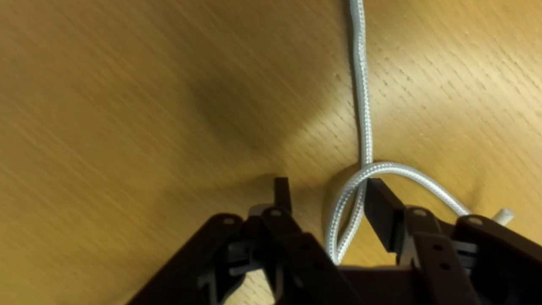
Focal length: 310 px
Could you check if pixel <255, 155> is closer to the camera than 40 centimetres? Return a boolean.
true

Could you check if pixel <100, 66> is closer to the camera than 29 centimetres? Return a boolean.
true

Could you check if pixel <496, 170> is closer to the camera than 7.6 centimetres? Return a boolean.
false

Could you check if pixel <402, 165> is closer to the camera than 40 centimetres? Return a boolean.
true

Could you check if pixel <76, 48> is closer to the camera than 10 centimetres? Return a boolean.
false

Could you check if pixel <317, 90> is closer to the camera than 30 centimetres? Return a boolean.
true

